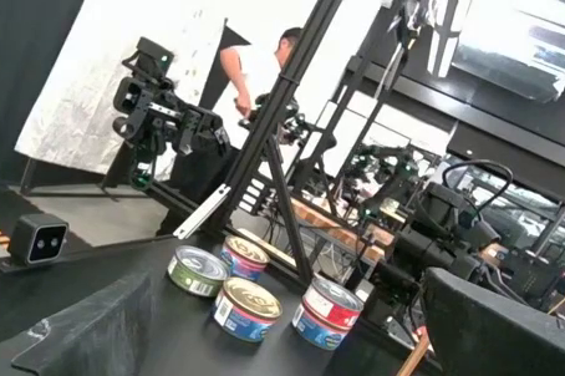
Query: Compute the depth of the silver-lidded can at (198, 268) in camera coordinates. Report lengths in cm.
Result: 55.5 centimetres
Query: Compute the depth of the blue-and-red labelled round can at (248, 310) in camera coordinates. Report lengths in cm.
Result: 50.4 centimetres
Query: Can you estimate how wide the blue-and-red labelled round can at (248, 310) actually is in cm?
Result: 8.1 centimetres
